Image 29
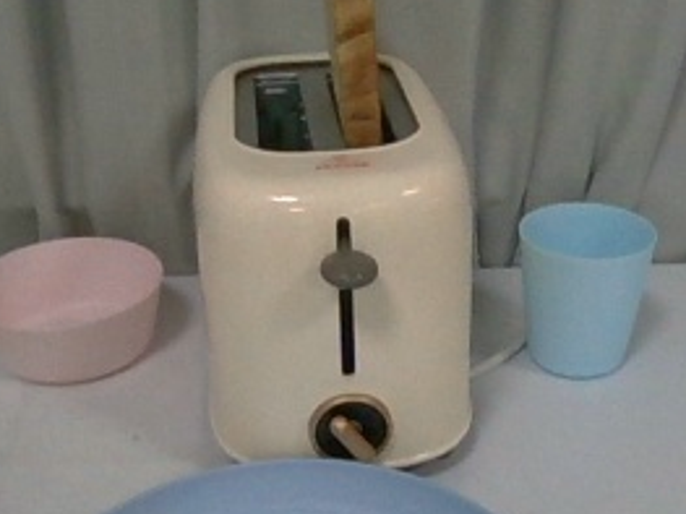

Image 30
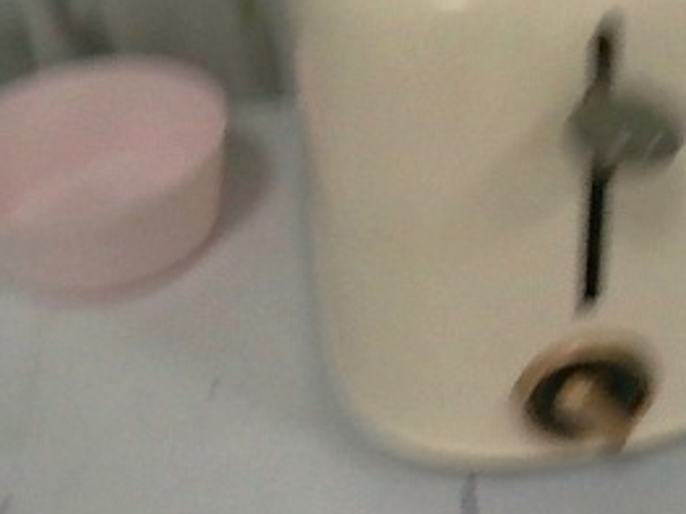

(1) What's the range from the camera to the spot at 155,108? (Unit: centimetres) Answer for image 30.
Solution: 44.9
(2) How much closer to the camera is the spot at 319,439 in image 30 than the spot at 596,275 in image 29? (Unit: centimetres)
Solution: 22.7
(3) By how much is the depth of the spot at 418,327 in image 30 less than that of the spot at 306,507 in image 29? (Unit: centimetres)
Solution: 20.5
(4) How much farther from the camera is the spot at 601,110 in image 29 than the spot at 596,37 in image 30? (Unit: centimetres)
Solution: 42.3
